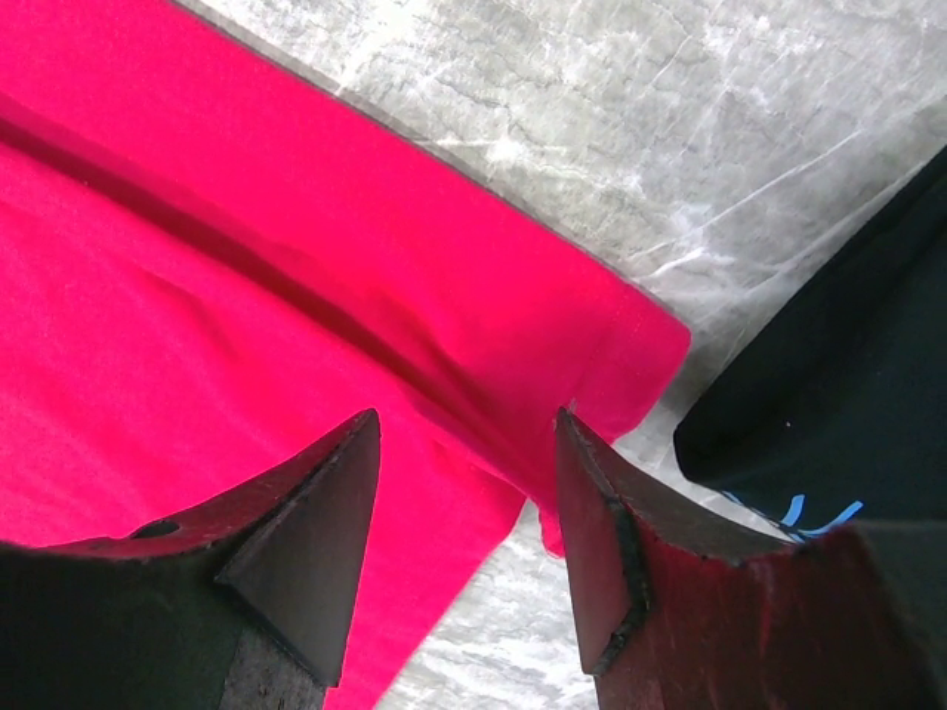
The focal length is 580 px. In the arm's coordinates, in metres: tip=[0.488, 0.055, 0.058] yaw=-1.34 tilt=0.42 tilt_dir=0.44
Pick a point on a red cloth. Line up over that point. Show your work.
Red cloth: at (222, 266)
Where the gripper would land: (480, 358)
Gap right in the picture ≈ -0.079 m
Gap up in the picture ≈ 0.028 m
Picture right, in the arm's axes = (cos(yaw), sin(yaw)) = (cos(-1.34), sin(-1.34)) = (0.229, -0.973)
Picture up, in the arm's axes = (-sin(yaw), cos(yaw)) = (0.973, 0.229)
Move = gap right · picture right + gap up · picture up = -0.079 · (0.229, -0.973) + 0.028 · (0.973, 0.229) = (0.009, 0.083) m
Goal = tip + move = (0.488, 0.055) + (0.009, 0.083) = (0.497, 0.138) m
Distance to move = √(0.009² + 0.083²) = 0.083 m
Lined up to begin with (within 0.02 m)? 0.083 ≥ 0.02, so no
